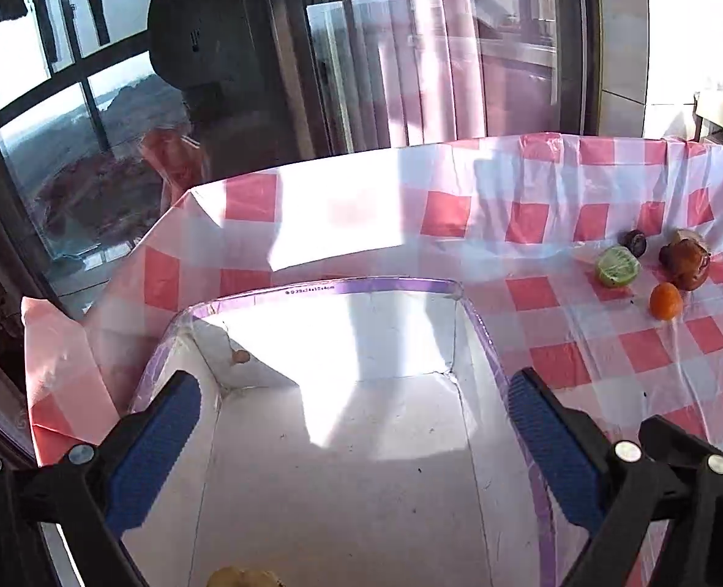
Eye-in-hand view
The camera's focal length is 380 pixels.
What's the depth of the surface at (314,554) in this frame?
The estimated depth of the surface at (314,554) from the camera is 0.243 meters.

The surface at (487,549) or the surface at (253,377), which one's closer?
Between the surface at (253,377) and the surface at (487,549), the lens is nearest to the surface at (487,549).

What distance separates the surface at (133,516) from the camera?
The estimated depth of the surface at (133,516) from the camera is 0.063 meters.

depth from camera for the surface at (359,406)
The surface at (359,406) has a depth from the camera of 0.345 meters.

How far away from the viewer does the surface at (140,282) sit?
From where the picture was taken, the surface at (140,282) is about 0.291 meters away.

